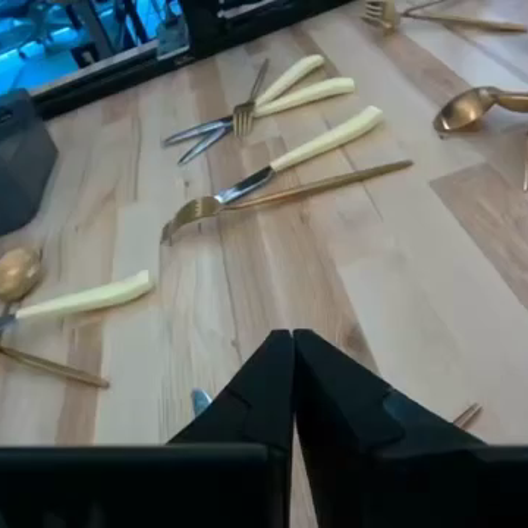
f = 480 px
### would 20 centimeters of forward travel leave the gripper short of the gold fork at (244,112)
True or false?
true

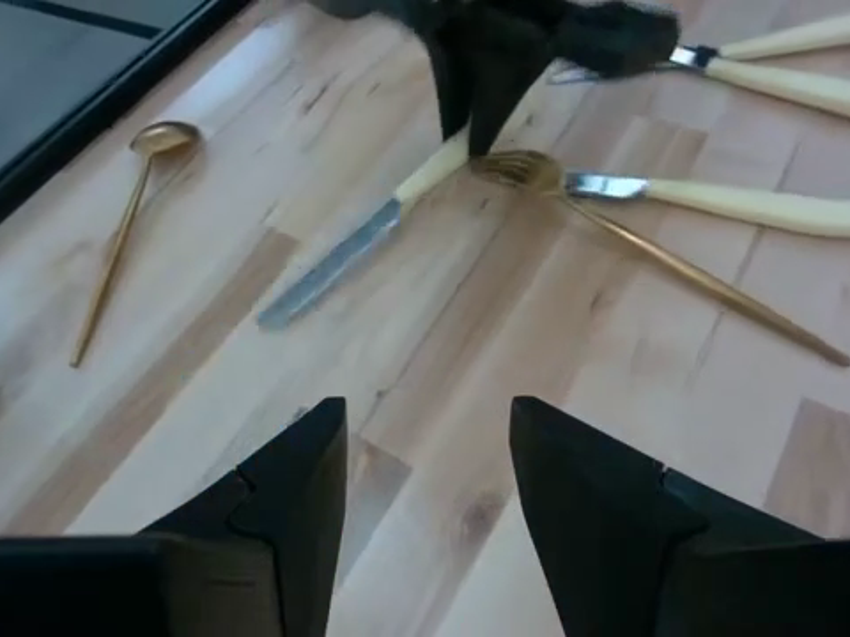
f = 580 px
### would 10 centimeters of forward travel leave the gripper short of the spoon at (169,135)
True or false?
true

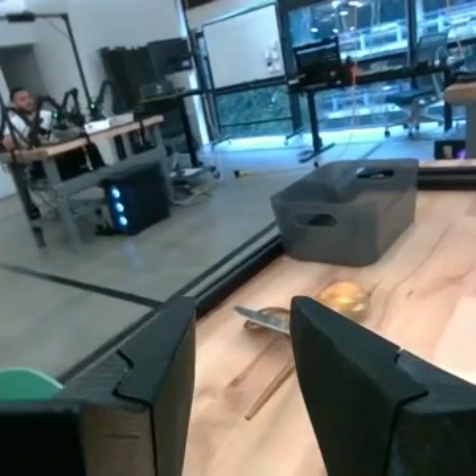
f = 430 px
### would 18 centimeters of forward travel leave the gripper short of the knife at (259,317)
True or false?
true

